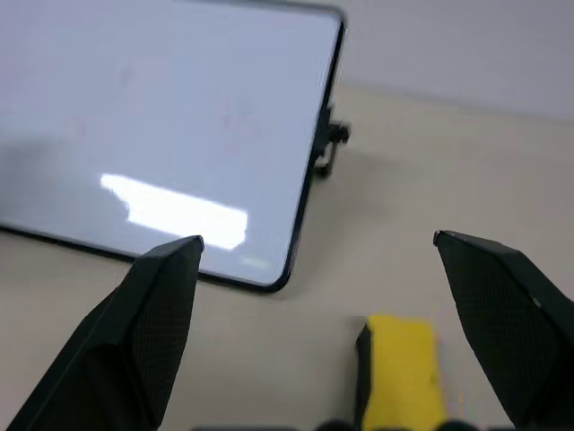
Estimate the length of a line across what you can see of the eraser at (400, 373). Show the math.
True span ≈ 3.7 cm
Edge pixels: (358, 373), (439, 373)
Span in the image = 439 - 358 = 81 px
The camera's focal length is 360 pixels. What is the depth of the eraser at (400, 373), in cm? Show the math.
Distance from the camera = focal length × true span / span in the image = 360 × 3.7 / 81 = 16.4 cm
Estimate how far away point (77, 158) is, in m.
0.22
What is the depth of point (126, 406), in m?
0.06
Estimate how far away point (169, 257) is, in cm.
8.0
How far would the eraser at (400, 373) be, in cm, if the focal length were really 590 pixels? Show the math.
Distance from the camera = focal length × true span / span in the image = 590 × 3.7 / 81 = 27.0 cm
